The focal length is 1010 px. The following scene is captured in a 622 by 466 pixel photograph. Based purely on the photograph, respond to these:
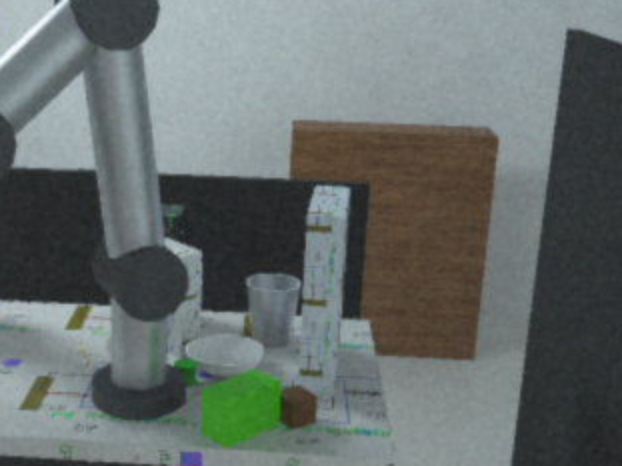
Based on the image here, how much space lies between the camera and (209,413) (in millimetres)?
1361

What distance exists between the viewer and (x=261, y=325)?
5.489 ft

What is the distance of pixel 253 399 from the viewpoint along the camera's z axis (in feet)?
4.485

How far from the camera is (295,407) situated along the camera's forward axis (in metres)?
1.407

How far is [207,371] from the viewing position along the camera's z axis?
5.078 ft

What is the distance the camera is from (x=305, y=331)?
1.497 m

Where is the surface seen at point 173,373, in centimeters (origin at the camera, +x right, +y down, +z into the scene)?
(-20.5, 20.8, 148.6)

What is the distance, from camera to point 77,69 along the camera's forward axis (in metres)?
1.261

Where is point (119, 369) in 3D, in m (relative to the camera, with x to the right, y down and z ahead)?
(-0.274, 0.195, 1.422)

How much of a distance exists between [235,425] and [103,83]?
19.09 inches

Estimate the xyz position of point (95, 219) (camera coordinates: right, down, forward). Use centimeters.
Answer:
(-45.1, -2.9, 208.0)

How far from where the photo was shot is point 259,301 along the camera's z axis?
1657 mm

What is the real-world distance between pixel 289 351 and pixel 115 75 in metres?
0.605

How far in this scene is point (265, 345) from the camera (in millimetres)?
1685
